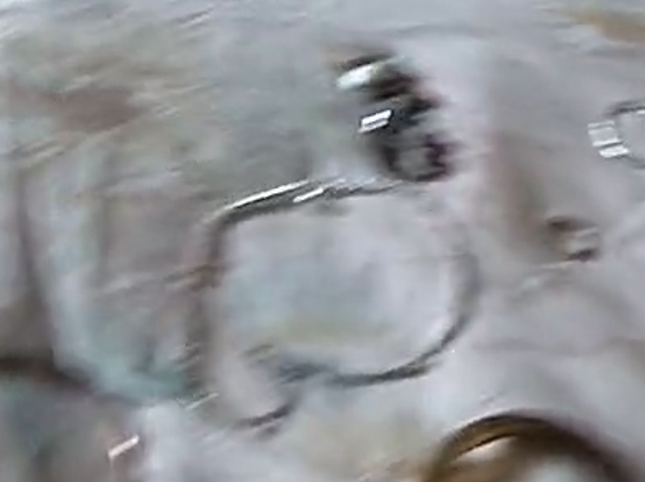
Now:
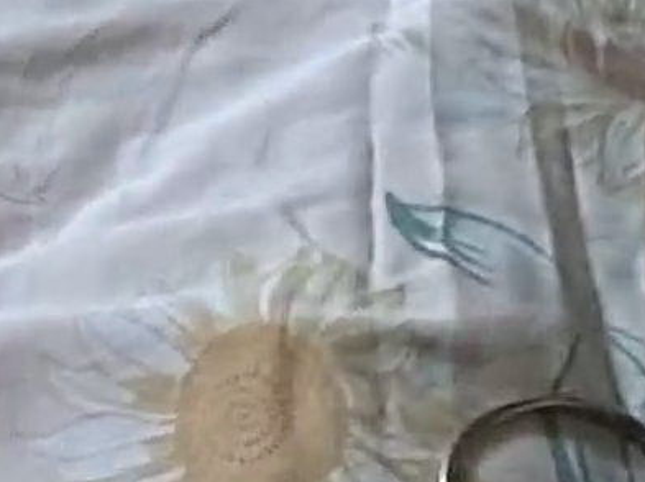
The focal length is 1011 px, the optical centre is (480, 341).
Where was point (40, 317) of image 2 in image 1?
out of view
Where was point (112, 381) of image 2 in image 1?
out of view
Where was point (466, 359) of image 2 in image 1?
out of view
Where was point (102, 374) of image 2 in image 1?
out of view
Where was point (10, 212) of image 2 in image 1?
out of view
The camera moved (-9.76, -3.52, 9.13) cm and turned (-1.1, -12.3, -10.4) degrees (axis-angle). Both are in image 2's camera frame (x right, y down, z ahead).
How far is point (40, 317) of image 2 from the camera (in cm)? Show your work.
Same point in image 1: out of view, so can't triangulate
Estimated depth ≈ 21.4 cm
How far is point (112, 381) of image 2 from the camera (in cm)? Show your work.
Same point in image 1: out of view, so can't triangulate
Estimated depth ≈ 20.6 cm
